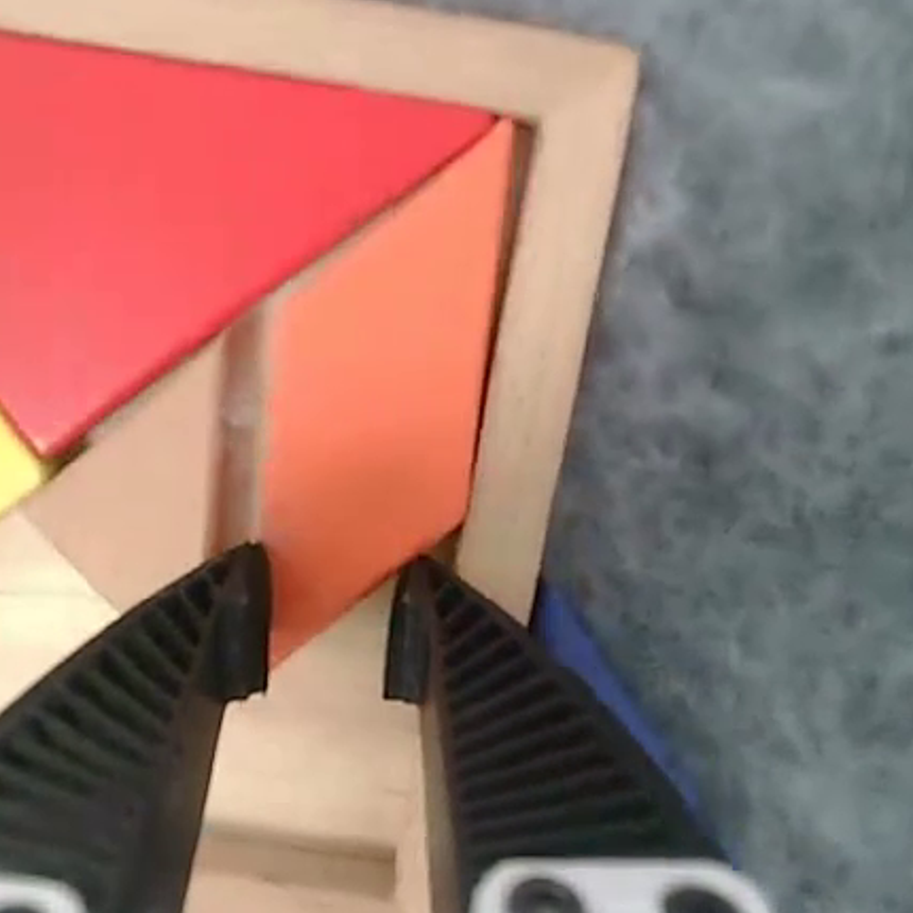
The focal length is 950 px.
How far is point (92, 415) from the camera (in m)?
0.12
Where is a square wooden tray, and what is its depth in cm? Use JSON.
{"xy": [313, 843], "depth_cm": 13.6}
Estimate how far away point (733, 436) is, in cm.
12.4
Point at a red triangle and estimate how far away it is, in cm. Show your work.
Pixel: (81, 207)
Edges: (26, 437), (88, 47)
Apparent span = √((88 − 26)² + (437 − 47)²) = 395 px
Physical span ≈ 4.7 cm
Depth = focal length × physical span ÷ apparent span = 950 × 4.7 ÷ 395 = 11.3 cm
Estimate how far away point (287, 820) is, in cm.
13.5
